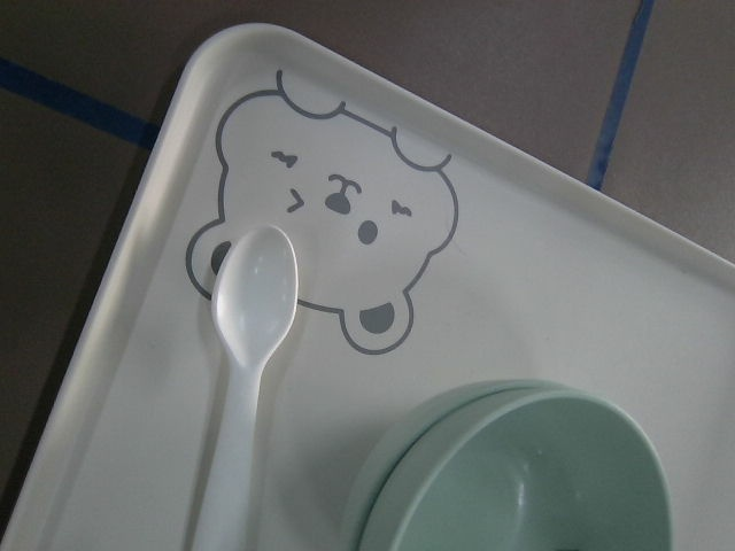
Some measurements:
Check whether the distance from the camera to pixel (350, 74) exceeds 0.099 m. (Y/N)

Y

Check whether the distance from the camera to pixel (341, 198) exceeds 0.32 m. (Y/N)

N

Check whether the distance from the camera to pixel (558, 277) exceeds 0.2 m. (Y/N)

Y

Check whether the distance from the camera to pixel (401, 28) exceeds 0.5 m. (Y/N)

N

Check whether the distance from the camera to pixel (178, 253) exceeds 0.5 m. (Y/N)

N

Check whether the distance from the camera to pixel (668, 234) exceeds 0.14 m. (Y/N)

Y

